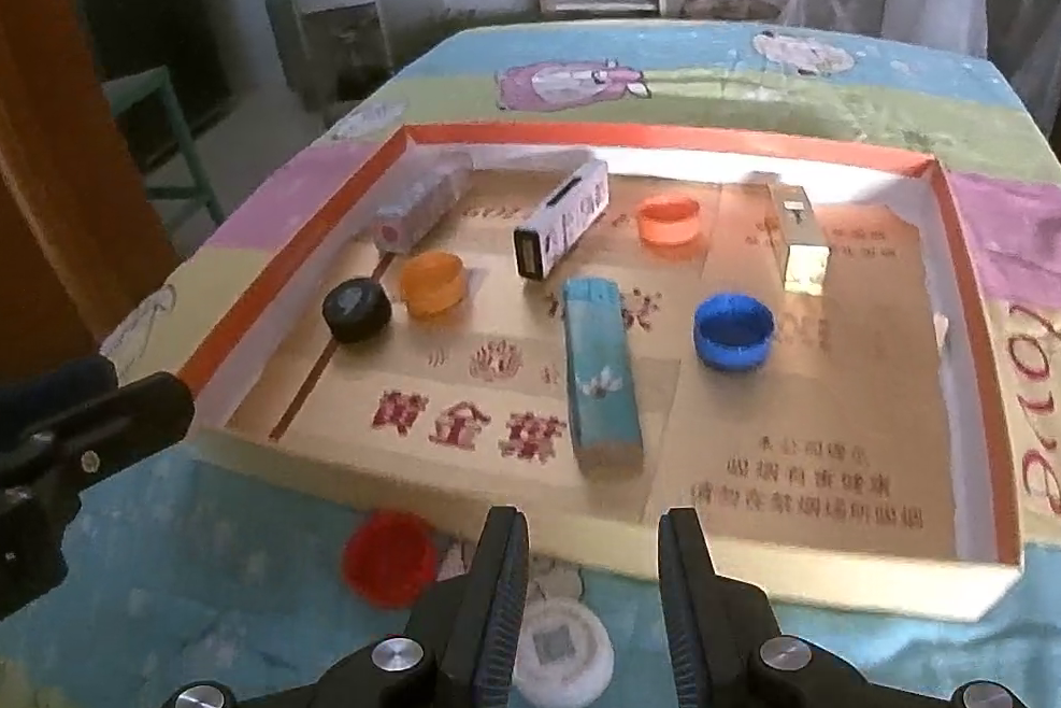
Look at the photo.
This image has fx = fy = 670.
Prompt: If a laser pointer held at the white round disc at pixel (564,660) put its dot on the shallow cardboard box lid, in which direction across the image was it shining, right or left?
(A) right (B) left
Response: (A)

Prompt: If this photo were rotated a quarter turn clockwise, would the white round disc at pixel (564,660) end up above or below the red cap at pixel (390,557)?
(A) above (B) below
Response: (B)

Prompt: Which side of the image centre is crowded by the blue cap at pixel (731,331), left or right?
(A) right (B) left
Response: (A)

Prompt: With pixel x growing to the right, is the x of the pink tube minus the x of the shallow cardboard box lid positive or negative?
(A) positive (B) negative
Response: (B)

